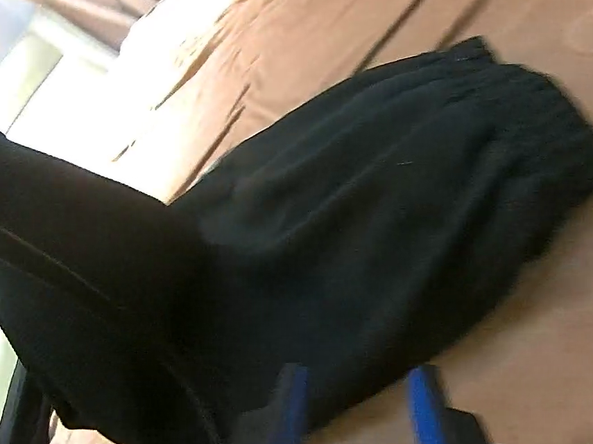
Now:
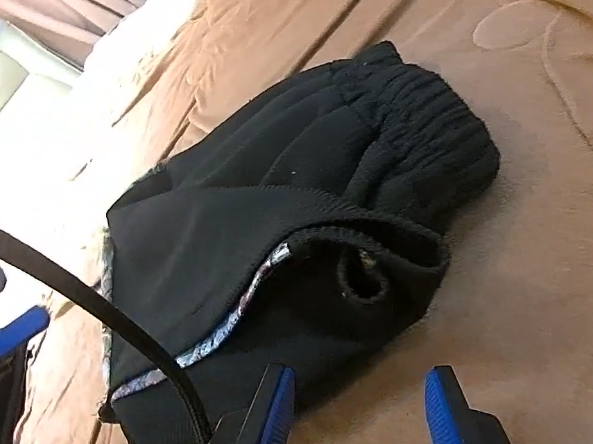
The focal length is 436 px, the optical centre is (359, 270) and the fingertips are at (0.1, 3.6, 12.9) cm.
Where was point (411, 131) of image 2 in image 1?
[532, 133]
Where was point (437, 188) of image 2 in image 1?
[558, 192]
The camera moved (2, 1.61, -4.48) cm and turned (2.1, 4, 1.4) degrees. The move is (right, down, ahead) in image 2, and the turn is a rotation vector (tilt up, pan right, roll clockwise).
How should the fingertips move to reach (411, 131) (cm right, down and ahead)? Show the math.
Match in image 1: (532, 133)
Lens distortion: too large to triangulate
Estimated depth: about 16.1 cm
Right of the camera: about 2.0 cm
Down from the camera: about -5.4 cm
From the fingertips = (right, down, depth) - fingertips = (2.0, -5.4, 16.1) - (0.1, 3.6, 12.9) = (1.9, -9.0, 3.2) cm
Between the fingers? no
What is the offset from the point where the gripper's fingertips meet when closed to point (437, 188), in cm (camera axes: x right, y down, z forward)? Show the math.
Match in image 1: (558, 192)
Lens distortion: too large to triangulate
Estimated depth: about 15.6 cm
Right of the camera = (x - centre x) * depth / focal length = (437 - 359) * 15.6 / 436 = 2.8 cm
Down from the camera = (y - centre y) * depth / focal length = (188 - 270) * 15.6 / 436 = -2.9 cm
From the fingertips = (right, down, depth) - fingertips = (2.8, -2.9, 15.6) - (0.1, 3.6, 12.9) = (2.7, -6.5, 2.7) cm
Between the fingers? no
